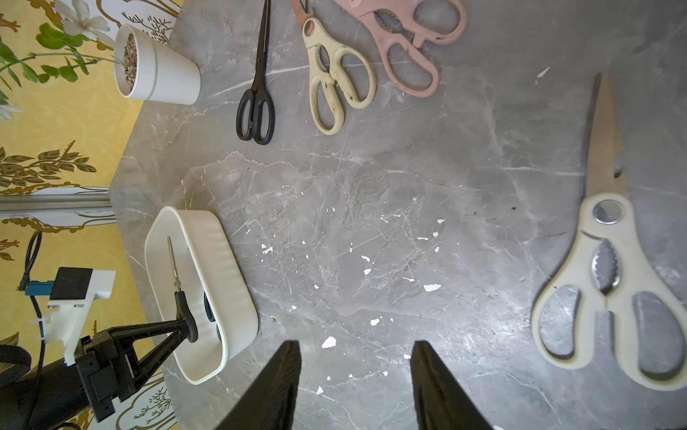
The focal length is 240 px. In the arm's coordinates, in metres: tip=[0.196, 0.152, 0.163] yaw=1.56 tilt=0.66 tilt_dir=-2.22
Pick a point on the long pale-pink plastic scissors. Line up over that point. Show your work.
Long pale-pink plastic scissors: at (404, 15)
Going straight down, the gripper lands at: (439, 259)
Error right in the picture ≈ -0.037 m
Error up in the picture ≈ 0.213 m
Picture right, in the arm's axes = (cos(yaw), sin(yaw)) = (cos(1.56), sin(1.56)) = (0.011, 1.000)
Picture up, in the arm's axes = (-sin(yaw), cos(yaw)) = (-1.000, 0.011)
Move = error right · picture right + error up · picture up = -0.037 · (0.011, 1.000) + 0.213 · (-1.000, 0.011) = (-0.213, -0.035) m
New position = tip + move = (0.196, 0.152) + (-0.213, -0.035) = (-0.017, 0.117) m
Length of the move = √((-0.213)² + (-0.035)²) = 0.216 m
Lined up before the move (within 0.02 m)? 0.216 ≥ 0.02, so no
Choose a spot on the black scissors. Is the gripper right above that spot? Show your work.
Black scissors: at (256, 94)
Going straight down, the gripper lands at: (439, 259)
Error right in the picture ≈ -0.245 m
Error up in the picture ≈ 0.183 m
Picture right, in the arm's axes = (cos(yaw), sin(yaw)) = (cos(1.56), sin(1.56)) = (0.011, 1.000)
Picture up, in the arm's axes = (-sin(yaw), cos(yaw)) = (-1.000, 0.011)
Move = error right · picture right + error up · picture up = -0.245 · (0.011, 1.000) + 0.183 · (-1.000, 0.011) = (-0.186, -0.243) m
New position = tip + move = (0.196, 0.152) + (-0.186, -0.243) = (0.010, -0.091) m
Length of the move = √((-0.186)² + (-0.243)²) = 0.306 m
Lined up (within 0.02 m)? 0.306 ≥ 0.02, so no
